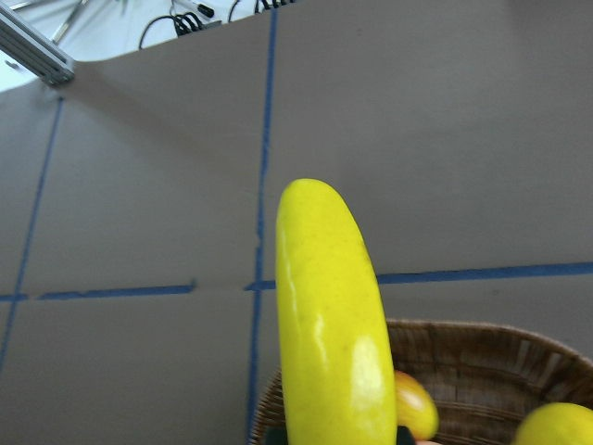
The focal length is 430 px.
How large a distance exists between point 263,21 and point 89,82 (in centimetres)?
32.6

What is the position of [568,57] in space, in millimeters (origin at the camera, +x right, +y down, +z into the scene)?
(277, -167, 437)

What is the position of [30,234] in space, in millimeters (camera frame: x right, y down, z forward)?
(-411, 20, 657)

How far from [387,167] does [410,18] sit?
20.2 cm

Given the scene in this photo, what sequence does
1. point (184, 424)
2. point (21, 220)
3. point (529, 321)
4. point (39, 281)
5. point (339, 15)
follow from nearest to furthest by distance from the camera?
point (529, 321) → point (184, 424) → point (339, 15) → point (39, 281) → point (21, 220)

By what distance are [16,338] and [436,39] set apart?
0.679m

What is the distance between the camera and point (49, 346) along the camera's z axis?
569 mm

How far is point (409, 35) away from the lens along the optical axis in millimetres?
519

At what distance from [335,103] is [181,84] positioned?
25.5 cm

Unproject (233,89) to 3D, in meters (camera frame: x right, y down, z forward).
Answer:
(-0.089, -0.183, 0.597)

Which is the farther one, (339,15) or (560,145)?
(339,15)

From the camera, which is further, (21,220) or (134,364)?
(21,220)

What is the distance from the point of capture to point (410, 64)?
504mm

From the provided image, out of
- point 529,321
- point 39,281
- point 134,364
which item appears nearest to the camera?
point 529,321

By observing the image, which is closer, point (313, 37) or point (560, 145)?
point (560, 145)

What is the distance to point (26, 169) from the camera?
2.343 ft

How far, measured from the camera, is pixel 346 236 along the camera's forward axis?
16.0 centimetres

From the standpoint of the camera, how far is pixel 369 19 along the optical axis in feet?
1.802

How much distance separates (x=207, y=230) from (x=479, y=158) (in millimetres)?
323

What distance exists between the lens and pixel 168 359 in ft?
1.626

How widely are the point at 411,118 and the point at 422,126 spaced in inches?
0.64

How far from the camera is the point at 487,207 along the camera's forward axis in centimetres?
41.9

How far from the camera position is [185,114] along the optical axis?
61.6cm
